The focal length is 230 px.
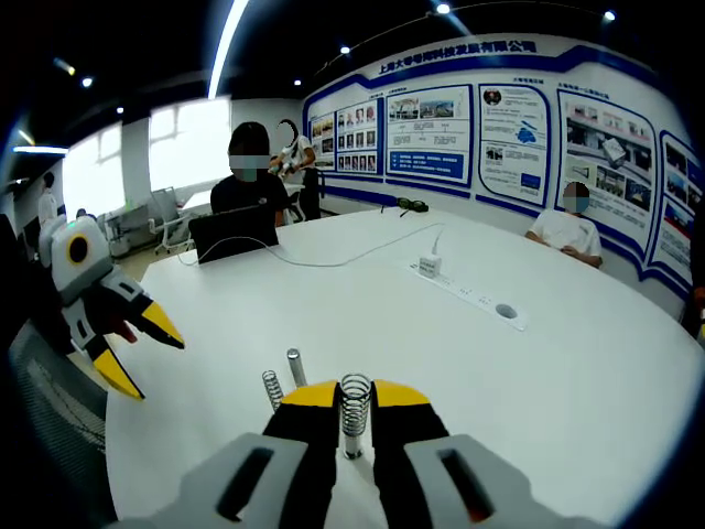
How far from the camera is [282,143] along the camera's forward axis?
4063 mm

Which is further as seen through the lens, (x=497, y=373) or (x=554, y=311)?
(x=554, y=311)

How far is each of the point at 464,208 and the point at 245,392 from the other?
92.57 inches

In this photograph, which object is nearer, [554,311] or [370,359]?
[370,359]

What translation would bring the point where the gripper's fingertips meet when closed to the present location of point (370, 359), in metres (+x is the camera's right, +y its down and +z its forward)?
(0.013, 0.039, 0.128)

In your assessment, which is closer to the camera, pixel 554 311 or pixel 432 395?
pixel 432 395

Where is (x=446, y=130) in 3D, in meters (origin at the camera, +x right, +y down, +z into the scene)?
(0.905, -1.420, 1.881)

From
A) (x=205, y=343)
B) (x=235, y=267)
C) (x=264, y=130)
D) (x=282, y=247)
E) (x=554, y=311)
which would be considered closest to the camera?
(x=205, y=343)

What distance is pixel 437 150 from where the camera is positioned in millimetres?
2062

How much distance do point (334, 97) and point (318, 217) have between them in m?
2.414

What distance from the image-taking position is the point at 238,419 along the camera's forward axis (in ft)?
0.562

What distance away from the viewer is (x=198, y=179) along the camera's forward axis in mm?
3359

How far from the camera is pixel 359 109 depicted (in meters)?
2.736

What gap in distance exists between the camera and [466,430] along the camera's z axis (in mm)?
162

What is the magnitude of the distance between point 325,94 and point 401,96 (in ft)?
6.323

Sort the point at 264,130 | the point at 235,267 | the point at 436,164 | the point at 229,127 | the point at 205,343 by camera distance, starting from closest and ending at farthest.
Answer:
the point at 205,343 → the point at 235,267 → the point at 264,130 → the point at 436,164 → the point at 229,127

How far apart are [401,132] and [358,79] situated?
1.289m

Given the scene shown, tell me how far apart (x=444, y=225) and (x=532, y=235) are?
1.007 metres

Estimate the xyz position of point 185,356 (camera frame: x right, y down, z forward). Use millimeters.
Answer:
(-228, 112, 233)

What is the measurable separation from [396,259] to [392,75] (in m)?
2.895

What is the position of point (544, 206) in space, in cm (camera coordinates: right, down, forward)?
(154.3, -53.9, 137.8)

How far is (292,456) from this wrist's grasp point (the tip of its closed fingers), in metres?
0.083

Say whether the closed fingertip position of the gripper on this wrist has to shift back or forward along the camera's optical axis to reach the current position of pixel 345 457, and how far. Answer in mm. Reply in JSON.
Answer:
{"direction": "forward", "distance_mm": 23}

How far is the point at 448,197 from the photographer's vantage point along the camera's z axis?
2.177 metres

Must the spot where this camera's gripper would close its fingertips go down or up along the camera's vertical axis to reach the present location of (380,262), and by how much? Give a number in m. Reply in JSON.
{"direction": "up", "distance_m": 0.082}

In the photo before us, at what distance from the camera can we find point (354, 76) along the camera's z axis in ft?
8.441

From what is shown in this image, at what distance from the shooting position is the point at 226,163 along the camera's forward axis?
357.7 cm
